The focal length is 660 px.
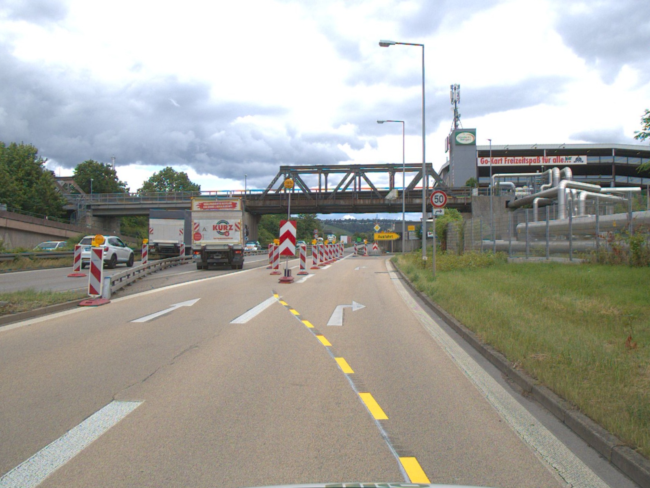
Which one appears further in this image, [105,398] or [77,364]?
[77,364]

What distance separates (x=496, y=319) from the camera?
1090cm

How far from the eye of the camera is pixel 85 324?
11.9 m

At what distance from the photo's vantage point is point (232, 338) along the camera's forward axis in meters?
10.4

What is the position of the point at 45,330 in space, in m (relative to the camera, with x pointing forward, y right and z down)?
(11.06, -4.65, 1.37)

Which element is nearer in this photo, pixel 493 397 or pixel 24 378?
pixel 493 397

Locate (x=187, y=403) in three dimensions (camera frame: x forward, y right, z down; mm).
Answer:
(6216, -1295, 1427)

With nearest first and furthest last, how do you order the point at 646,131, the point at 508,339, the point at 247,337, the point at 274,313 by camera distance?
the point at 508,339 → the point at 247,337 → the point at 274,313 → the point at 646,131

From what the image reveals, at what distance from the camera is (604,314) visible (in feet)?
40.4

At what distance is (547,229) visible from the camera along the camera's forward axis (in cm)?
2873

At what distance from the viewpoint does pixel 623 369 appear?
20.8 feet

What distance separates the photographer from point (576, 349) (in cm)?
781

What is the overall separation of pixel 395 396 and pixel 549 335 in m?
3.30

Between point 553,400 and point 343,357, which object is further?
point 343,357

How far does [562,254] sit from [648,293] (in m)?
14.2

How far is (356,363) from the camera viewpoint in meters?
8.41

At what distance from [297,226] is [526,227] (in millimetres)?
13130

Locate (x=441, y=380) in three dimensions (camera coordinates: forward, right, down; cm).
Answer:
(737, 131, 146)

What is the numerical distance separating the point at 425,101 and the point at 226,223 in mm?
11878

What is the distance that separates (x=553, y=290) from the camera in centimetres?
1638

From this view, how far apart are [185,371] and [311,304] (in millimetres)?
8331

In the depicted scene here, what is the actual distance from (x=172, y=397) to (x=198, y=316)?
276 inches

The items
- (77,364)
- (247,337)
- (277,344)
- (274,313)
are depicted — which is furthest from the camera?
(274,313)
